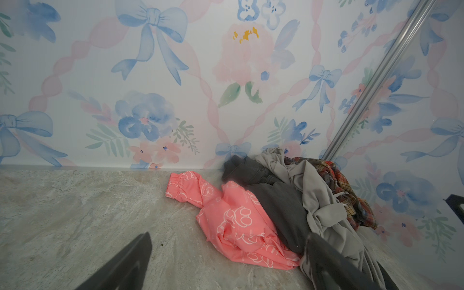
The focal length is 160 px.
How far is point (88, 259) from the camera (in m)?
0.283
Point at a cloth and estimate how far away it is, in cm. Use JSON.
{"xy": [234, 221], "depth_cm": 34.1}
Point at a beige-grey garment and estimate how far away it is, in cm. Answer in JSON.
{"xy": [327, 221], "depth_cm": 35.6}
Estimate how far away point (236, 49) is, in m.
0.445
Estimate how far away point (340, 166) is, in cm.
76.4
